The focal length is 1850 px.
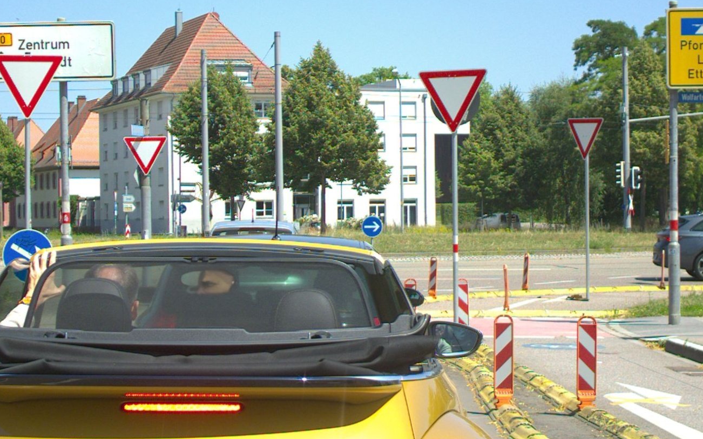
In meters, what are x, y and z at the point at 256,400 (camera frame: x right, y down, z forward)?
(-0.23, 0.43, 4.39)

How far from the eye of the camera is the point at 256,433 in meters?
4.54

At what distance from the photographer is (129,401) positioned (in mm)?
4397

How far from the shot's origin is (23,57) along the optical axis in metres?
21.2

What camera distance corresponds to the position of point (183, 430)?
4.57 meters

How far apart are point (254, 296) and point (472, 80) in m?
16.0

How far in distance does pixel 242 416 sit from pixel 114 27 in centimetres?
2143

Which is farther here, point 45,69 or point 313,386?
point 45,69

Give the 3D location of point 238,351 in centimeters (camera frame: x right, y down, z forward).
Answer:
(-29, 34, 481)

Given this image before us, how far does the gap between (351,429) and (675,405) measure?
11331 mm

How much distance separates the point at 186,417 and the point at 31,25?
2142 centimetres

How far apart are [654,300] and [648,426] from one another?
60.6ft

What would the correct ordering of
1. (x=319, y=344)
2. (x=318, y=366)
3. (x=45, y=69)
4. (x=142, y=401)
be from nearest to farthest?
(x=142, y=401) → (x=318, y=366) → (x=319, y=344) → (x=45, y=69)

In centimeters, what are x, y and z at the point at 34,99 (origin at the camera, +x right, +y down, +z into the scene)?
(-366, -138, 2128)

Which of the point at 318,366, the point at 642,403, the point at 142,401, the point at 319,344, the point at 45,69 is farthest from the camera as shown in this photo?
the point at 45,69

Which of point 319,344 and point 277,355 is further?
point 319,344

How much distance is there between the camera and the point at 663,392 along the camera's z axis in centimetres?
1666

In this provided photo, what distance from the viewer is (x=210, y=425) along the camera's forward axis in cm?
450

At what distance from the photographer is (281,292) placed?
18.8 ft

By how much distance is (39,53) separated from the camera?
82.9ft

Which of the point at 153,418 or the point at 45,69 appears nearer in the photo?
the point at 153,418

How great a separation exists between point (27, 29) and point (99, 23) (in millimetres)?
985

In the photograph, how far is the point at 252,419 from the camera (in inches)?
178
